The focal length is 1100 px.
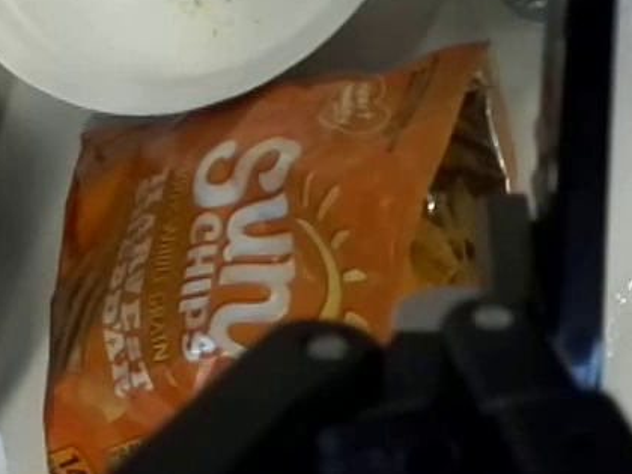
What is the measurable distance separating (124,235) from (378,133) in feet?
0.285

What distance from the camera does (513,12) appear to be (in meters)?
0.337

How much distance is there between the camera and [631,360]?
0.318 m

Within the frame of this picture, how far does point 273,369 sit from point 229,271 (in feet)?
0.518

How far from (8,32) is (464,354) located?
0.251 meters

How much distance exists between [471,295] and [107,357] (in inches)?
7.35

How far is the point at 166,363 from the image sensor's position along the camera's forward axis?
0.927 ft

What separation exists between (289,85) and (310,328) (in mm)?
189

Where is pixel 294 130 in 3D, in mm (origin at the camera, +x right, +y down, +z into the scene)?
(-5, -28, 284)

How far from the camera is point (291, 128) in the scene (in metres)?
0.284

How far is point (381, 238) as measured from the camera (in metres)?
0.246

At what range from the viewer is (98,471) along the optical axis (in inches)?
12.54

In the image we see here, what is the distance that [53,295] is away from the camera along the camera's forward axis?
1.150ft

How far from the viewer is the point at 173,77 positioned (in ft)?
1.096

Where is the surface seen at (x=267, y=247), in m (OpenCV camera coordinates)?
(-0.011, 0.002, 0.273)

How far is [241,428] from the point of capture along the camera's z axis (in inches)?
4.23

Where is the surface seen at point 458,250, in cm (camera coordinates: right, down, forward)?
(4.1, 0.4, 31.4)
